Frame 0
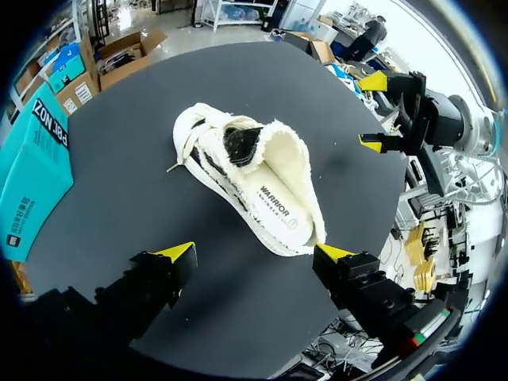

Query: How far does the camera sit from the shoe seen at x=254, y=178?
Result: 9.3 inches
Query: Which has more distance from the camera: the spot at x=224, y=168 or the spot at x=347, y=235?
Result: the spot at x=347, y=235
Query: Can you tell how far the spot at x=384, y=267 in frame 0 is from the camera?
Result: 46.2 inches
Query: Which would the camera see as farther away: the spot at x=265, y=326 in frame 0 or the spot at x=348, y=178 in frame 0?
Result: the spot at x=348, y=178 in frame 0
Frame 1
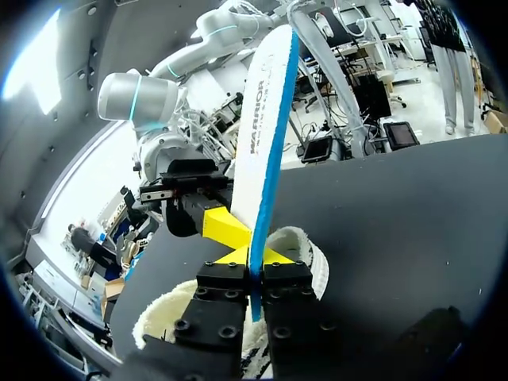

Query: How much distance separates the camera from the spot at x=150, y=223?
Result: 47.0 inches
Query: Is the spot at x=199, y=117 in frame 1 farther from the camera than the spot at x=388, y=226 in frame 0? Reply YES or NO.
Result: YES
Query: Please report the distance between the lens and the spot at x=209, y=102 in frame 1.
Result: 204.9 inches
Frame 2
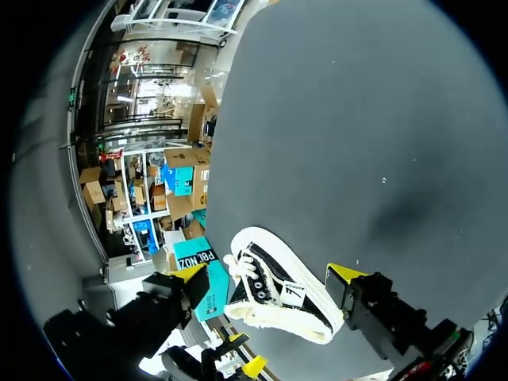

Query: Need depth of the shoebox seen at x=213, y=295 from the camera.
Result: 20.6 inches
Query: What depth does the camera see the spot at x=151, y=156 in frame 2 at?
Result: 76.5 inches
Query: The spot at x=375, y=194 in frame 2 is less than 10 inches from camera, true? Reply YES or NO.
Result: YES
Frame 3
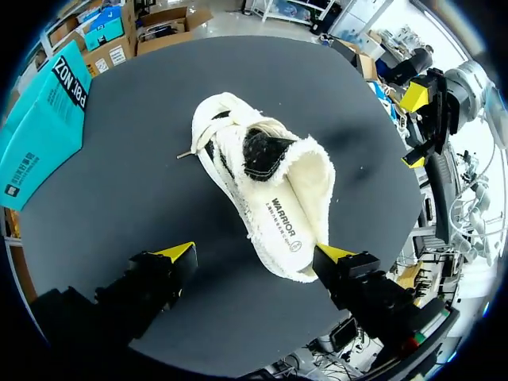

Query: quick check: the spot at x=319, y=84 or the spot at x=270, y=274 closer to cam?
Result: the spot at x=270, y=274
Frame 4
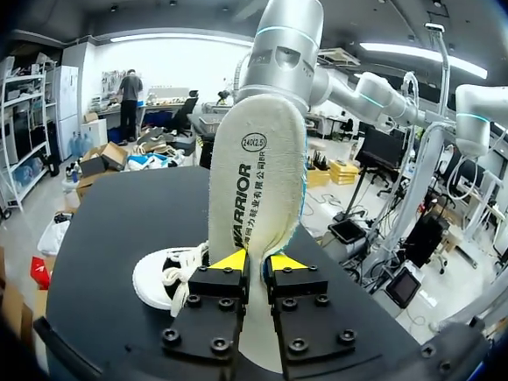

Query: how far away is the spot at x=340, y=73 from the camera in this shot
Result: 188.0 inches
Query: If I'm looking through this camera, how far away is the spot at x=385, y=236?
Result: 44.5 inches
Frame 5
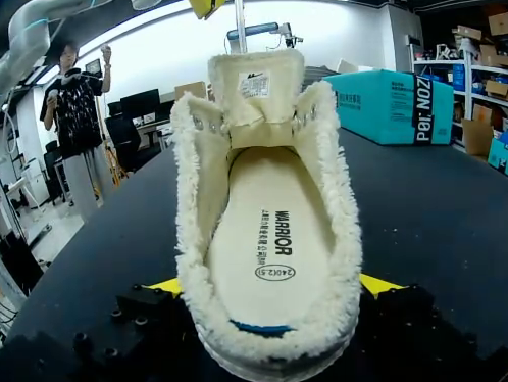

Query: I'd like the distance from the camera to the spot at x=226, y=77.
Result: 6.3 inches
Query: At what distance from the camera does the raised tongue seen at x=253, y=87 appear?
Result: 6.5 inches
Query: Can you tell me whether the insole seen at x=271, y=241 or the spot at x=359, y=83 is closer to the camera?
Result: the insole seen at x=271, y=241
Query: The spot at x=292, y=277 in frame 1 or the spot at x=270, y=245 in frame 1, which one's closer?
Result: the spot at x=292, y=277 in frame 1
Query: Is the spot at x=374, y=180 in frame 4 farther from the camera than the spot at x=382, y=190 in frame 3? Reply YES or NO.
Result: YES
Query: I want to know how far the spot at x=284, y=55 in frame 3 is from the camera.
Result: 12.9 inches
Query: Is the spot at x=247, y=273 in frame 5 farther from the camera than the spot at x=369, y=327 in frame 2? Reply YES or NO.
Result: YES
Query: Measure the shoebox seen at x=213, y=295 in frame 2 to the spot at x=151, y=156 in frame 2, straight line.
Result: 89.1 inches
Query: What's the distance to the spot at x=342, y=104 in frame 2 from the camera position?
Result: 6.4 inches
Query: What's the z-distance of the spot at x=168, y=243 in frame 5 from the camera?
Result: 6.5 inches
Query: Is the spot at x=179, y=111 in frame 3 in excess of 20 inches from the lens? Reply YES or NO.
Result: NO
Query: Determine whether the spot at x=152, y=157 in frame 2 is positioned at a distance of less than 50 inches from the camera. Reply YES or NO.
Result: NO
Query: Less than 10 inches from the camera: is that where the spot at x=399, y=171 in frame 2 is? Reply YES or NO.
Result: YES
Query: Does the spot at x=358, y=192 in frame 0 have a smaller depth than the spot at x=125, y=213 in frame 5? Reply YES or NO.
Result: NO
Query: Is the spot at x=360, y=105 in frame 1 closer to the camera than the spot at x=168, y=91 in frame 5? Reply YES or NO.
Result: YES
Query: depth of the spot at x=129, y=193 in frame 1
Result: 110.9 inches
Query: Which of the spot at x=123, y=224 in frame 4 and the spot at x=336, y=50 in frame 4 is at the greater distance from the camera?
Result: the spot at x=336, y=50 in frame 4
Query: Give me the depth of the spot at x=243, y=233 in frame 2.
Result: 12.3 inches
